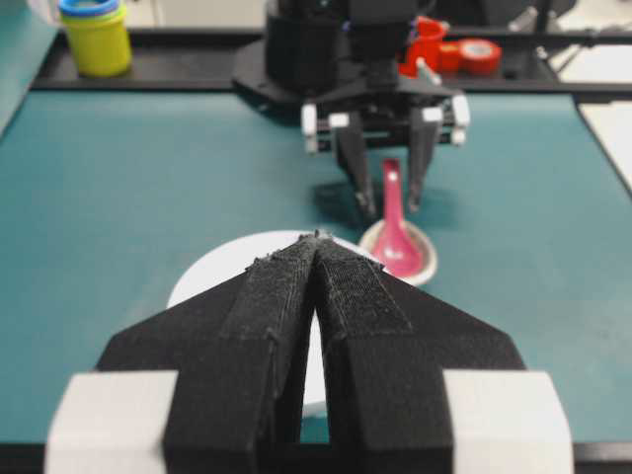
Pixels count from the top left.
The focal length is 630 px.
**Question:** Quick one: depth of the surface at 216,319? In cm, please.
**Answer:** 7.7

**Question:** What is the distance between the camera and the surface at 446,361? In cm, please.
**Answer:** 6.4

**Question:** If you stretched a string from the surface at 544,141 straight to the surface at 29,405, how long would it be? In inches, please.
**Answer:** 20.1

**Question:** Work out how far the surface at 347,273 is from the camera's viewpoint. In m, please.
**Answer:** 0.099

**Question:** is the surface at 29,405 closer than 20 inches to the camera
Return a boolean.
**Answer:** true

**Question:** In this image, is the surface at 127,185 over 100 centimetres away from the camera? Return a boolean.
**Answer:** false

